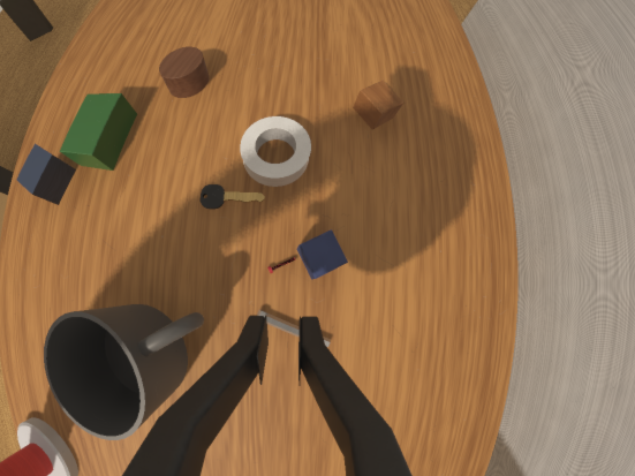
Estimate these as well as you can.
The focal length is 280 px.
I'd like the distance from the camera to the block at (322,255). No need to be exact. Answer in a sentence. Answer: The camera sees the block at (322,255) at a depth of 19 centimetres.
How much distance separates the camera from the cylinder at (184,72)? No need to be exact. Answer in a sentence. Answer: The picture puts the cylinder at (184,72) at a depth of 19 centimetres.
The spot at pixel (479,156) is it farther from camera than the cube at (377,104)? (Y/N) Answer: Y
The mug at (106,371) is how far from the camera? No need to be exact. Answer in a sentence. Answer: The mug at (106,371) has a depth from the camera of 16 centimetres.
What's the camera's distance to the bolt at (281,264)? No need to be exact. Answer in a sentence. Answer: The picture puts the bolt at (281,264) at a depth of 21 centimetres.
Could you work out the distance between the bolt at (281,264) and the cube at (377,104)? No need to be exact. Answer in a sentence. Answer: A string stretched from the bolt at (281,264) to the cube at (377,104) would measure 15 centimetres.
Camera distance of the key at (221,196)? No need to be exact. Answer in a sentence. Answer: From the viewpoint of this photo, the key at (221,196) is 21 centimetres away.
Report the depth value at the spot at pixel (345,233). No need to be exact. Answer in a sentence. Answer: The picture puts the spot at pixel (345,233) at a depth of 22 centimetres.
